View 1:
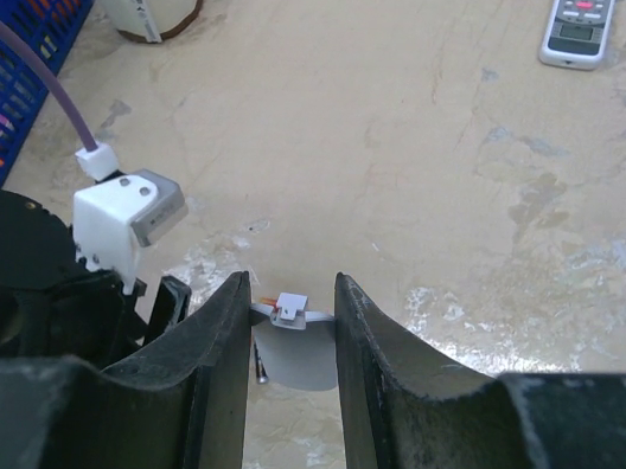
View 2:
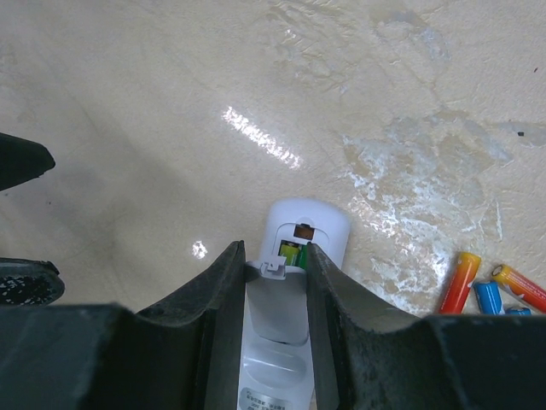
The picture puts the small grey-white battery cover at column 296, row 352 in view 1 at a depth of 15.8 cm.
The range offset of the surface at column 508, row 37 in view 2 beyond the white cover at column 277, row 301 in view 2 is 3.5 cm.
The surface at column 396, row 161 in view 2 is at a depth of 19.3 cm.
